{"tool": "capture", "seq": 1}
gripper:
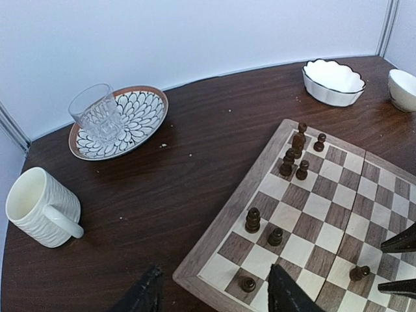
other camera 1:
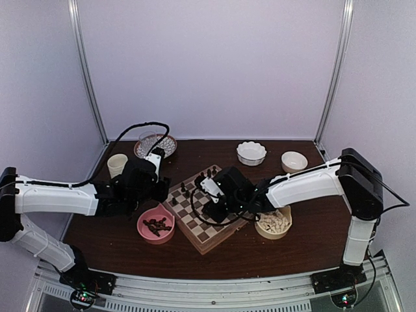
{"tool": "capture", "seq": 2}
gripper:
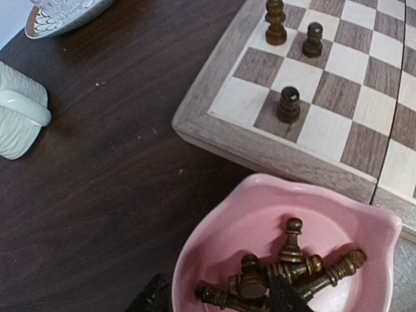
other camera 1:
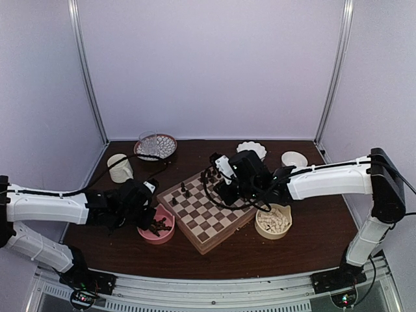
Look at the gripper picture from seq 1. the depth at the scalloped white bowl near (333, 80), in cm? 42.8 centimetres or so.
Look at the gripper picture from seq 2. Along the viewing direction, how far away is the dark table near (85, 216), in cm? 19.8 centimetres.
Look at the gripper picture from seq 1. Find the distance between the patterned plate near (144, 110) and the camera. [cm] It's roughly 41.9 centimetres from the lens.
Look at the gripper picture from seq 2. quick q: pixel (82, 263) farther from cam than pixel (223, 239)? yes
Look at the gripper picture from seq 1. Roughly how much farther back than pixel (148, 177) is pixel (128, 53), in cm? It's 8.1 centimetres farther away.
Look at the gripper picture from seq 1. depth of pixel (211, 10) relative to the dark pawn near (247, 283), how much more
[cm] Approximately 19.8 centimetres.
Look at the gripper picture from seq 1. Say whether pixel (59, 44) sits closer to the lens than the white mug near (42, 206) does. no
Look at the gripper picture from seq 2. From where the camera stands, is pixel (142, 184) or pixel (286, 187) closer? Pixel (286, 187) is closer to the camera.
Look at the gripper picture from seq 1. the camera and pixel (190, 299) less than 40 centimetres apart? yes
